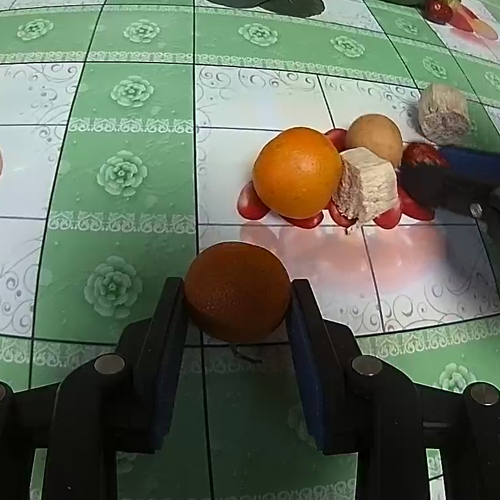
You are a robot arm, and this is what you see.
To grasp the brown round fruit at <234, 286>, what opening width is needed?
I'd put it at 1.2 in.
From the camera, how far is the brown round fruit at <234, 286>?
The brown round fruit at <234, 286> sits about 4.1 in away.
